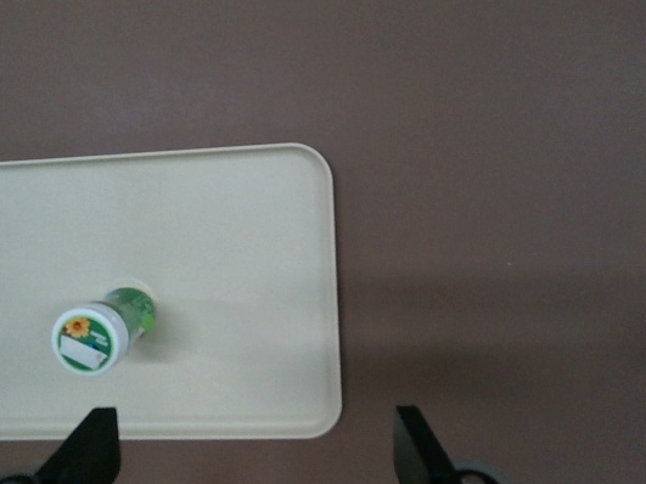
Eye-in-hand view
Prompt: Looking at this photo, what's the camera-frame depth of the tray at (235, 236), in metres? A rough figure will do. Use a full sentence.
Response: The range from the camera to the tray at (235, 236) is 0.42 metres.

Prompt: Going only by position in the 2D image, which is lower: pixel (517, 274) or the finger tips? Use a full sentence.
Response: The finger tips are lower in the 2D image.

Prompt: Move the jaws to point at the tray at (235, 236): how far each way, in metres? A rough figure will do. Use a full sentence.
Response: The in-plane displacement between the gripper axis and the tray at (235, 236) amounts to 0.04 metres to the left and 0.03 metres up.

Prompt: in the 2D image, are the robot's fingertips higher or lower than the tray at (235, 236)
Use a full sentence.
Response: In the 2D image, the robot's fingertips appear lower than the tray at (235, 236).

